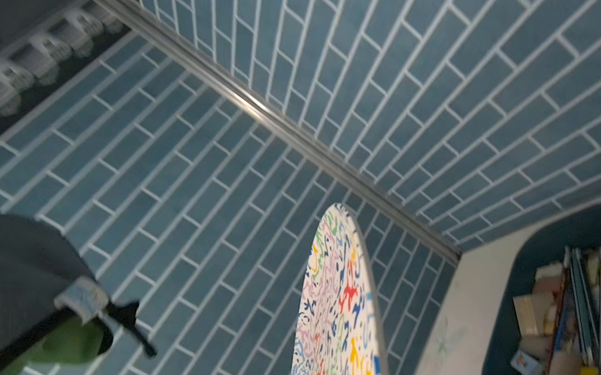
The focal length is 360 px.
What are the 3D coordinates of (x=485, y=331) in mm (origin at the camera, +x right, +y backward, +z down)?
(311, -537, 226)

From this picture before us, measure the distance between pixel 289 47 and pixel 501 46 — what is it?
1.203 feet

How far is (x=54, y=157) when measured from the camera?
740mm

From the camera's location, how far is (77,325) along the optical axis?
0.269 meters

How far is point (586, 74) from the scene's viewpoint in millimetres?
406

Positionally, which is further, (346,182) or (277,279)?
(346,182)

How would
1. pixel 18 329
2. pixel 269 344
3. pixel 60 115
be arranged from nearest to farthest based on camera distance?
pixel 18 329 → pixel 269 344 → pixel 60 115

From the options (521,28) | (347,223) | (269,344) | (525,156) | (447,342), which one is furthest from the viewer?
(269,344)

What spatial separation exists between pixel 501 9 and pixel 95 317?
499 millimetres

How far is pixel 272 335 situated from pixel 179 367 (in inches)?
6.47

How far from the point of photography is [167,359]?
66.0 cm

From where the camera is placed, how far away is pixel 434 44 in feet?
1.679

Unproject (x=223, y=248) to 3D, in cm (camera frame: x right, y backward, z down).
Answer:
(-14.3, -74.5, 11.6)

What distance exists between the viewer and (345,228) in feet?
0.483

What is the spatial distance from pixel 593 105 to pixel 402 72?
0.275 metres

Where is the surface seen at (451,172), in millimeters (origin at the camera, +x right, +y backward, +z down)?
(291, -662, -29)

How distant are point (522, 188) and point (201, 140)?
2.066 feet

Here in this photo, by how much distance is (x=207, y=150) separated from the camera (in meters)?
0.806

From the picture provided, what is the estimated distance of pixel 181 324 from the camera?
26.92 inches

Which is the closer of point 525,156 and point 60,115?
point 525,156

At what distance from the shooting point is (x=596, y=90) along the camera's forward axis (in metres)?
0.408

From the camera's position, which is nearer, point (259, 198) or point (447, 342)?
point (447, 342)

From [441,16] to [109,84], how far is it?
2.046 feet
